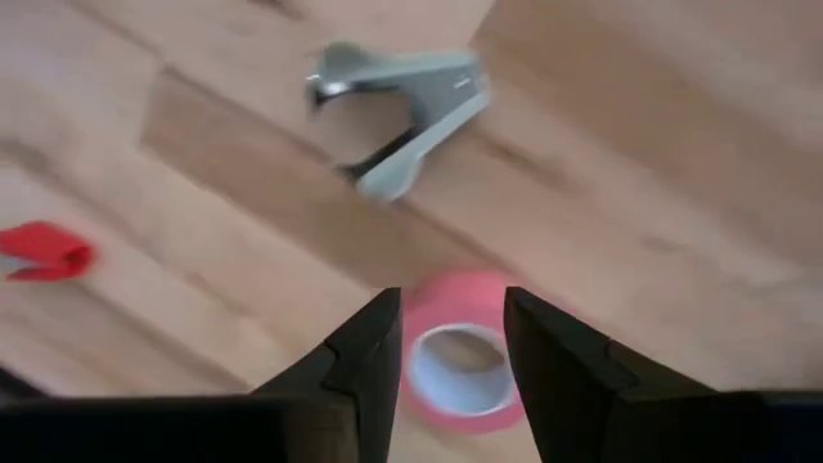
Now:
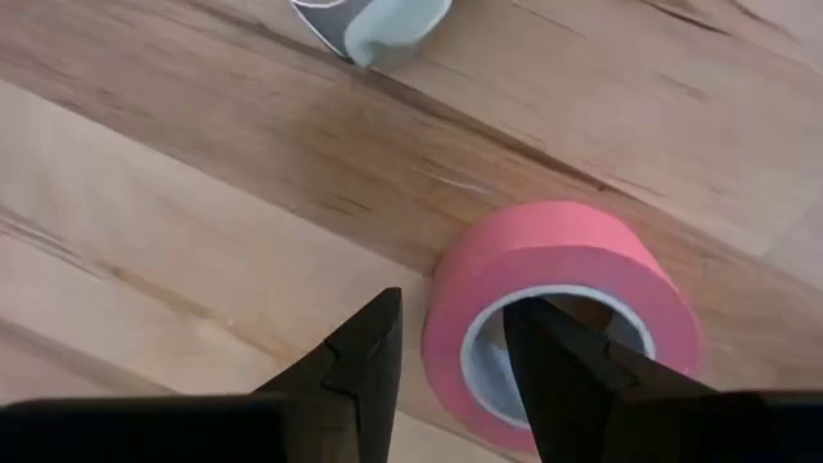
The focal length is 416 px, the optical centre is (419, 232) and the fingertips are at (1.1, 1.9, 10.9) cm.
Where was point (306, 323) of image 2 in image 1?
[315, 329]
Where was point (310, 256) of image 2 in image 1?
[323, 284]
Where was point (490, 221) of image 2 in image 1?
[434, 279]
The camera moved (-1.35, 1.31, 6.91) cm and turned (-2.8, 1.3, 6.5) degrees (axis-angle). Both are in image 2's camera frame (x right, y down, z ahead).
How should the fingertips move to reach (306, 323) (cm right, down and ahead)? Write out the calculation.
Same point in image 1: (315, 329)
Lens distortion: small, but the shift is too small to rely on once the turn is undone
Depth by eye ≈ 13.6 cm
Right of the camera = (x − centre x) × depth ÷ focal length = (306 − 419) × 13.6 ÷ 416 = -3.7 cm
Down from the camera = (y − centre y) × depth ÷ focal length = (323 − 232) × 13.6 ÷ 416 = 3.0 cm
Offset = (right, down, depth) − fingertips = (-3.7, 3.0, 13.6) − (1.1, 1.9, 10.9) = (-4.8, 1.1, 2.7) cm
Is that point where the fingertips would close? no
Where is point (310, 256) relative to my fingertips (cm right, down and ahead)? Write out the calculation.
Same point in image 1: (323, 284)
Lens distortion: small
Without the rotation = (323, 284) rotated by (2.8, -1.3, -6.5) degrees = (319, 275)
Disparity in y = 275 − 256 = 19 px
Pixels from centre = 275 − 232 = 43 px
Depth = (focal length × move down − pixels from centre × move ahead) ÷ disparity = (416 × 1.31 − 43 × 6.91) ÷ 19 = (544.96 − 297.13) ÷ 19 = 247.83 ÷ 19 = 13.0 cm
Right of the camera = (x − centre x) × depth ÷ focal length = (310 − 419) × 13.0 ÷ 416 = -3.4 cm
Down from the camera = (y − centre y) × depth ÷ focal length = (256 − 232) × 13.0 ÷ 416 = 0.8 cm
Offset = (right, down, depth) − fingertips = (-3.4, 0.8, 13.0) − (1.1, 1.9, 10.9) = (-4.5, -1.1, 2.1) cm
Is that point where the fingertips would close? no
